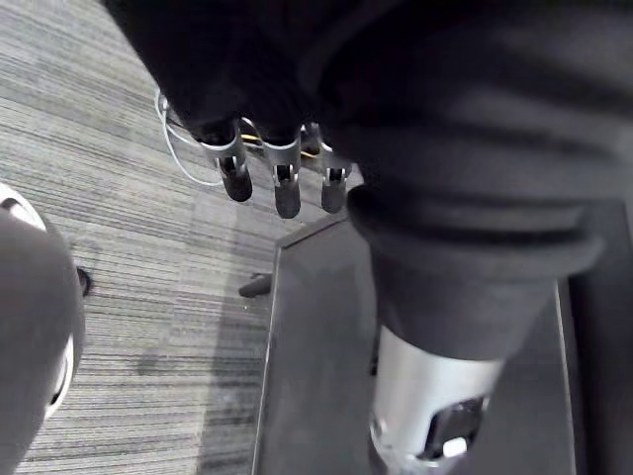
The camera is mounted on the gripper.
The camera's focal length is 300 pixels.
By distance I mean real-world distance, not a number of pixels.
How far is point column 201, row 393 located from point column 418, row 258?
Straight line: 629 millimeters.
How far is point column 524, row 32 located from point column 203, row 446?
Straight line: 706 millimeters.
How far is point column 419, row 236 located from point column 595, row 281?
Straight line: 135 millimeters.
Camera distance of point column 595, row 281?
Approximately 141 millimeters.
